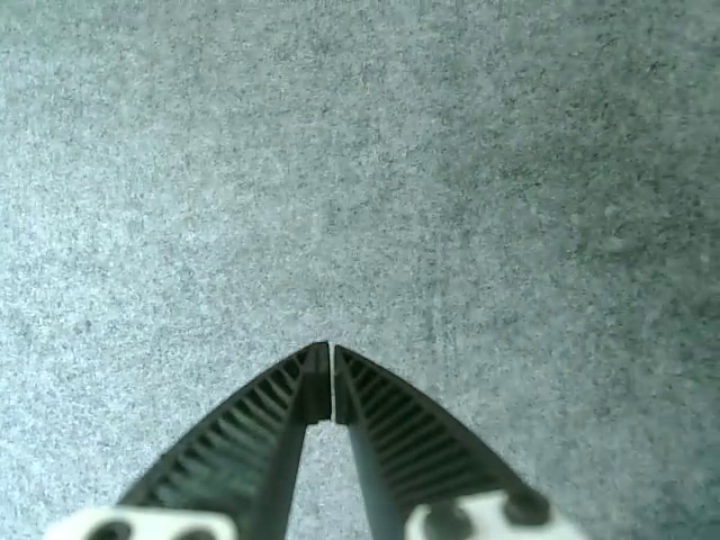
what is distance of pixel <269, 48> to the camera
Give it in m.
Looks like 0.31 meters.

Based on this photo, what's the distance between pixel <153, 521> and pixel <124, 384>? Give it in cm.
The distance is about 28 centimeters.

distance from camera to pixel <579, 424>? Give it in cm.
Its depth is about 26 centimeters.

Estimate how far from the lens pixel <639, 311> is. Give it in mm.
Maybe 258 millimeters.

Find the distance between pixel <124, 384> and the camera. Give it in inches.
That's 13 inches.

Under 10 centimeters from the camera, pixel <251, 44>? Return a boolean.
False

